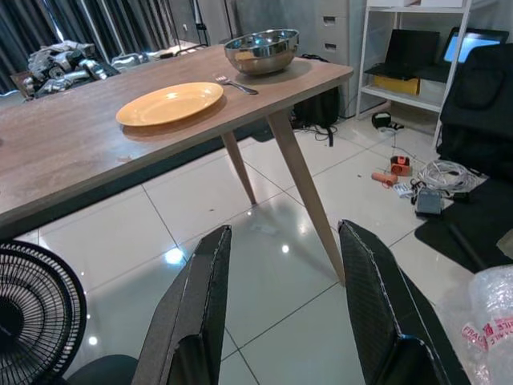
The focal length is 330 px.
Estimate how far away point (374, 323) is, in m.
0.077
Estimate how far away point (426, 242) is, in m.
1.111
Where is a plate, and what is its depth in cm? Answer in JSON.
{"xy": [173, 103], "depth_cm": 65.0}
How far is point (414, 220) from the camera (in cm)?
121.3
